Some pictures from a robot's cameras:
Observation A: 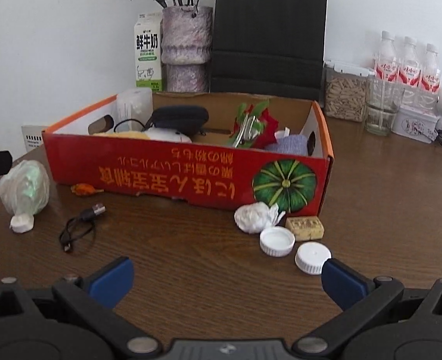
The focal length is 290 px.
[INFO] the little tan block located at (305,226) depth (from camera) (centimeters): 25.4
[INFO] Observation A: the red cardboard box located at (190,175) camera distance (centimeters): 28.2
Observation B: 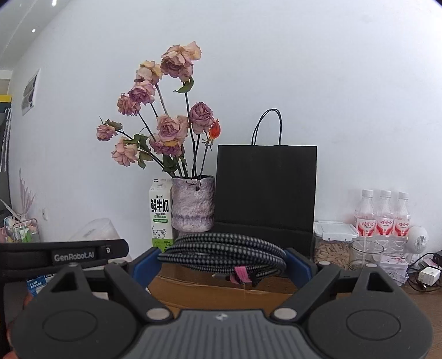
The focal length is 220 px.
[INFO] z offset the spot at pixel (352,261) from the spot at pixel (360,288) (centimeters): 36.9
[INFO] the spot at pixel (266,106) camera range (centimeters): 60.4
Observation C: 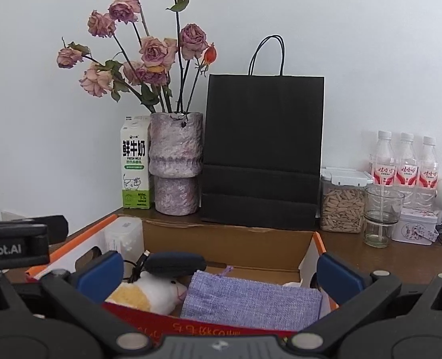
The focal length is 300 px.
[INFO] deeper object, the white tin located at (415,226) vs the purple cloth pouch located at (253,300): white tin
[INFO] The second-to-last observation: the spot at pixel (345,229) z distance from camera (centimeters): 48.0
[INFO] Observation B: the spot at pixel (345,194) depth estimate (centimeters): 54.0
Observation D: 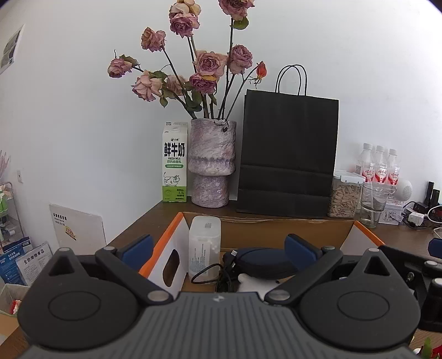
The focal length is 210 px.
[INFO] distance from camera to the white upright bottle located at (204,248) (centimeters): 25.2
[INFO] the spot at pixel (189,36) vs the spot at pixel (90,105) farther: spot at pixel (90,105)
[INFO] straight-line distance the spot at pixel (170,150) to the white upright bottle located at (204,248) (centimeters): 38.4
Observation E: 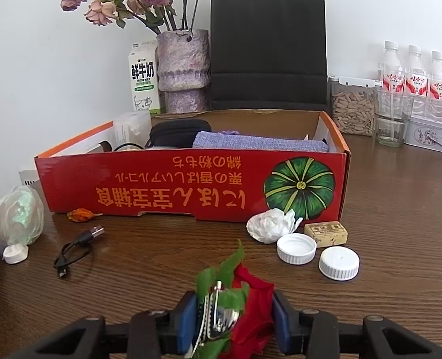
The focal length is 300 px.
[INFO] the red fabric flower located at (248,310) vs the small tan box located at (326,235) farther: small tan box
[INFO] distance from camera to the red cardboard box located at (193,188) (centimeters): 26.5
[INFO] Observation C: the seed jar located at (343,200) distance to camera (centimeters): 59.7
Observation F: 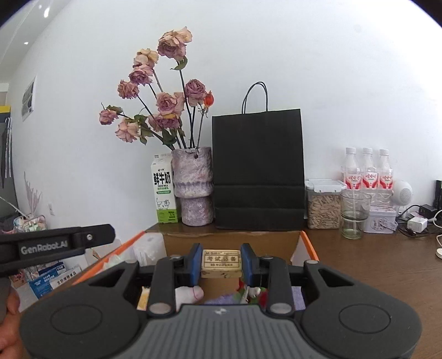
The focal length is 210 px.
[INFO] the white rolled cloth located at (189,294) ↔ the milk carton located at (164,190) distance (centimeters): 46.2
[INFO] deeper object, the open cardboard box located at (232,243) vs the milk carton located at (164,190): milk carton
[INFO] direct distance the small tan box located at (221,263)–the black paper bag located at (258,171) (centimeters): 45.4
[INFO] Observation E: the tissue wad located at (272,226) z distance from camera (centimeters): 23.3
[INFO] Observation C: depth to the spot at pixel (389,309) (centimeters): 7.6
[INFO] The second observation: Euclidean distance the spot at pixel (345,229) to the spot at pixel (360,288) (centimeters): 50.4
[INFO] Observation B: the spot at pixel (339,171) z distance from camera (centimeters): 54.2
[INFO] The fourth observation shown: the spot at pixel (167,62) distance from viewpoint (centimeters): 59.8
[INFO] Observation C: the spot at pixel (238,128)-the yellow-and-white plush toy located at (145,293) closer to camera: yellow-and-white plush toy located at (145,293)
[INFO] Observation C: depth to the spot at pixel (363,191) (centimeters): 58.1
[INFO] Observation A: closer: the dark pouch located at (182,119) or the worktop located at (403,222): worktop
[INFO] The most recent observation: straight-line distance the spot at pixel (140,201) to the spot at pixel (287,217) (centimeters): 60.8
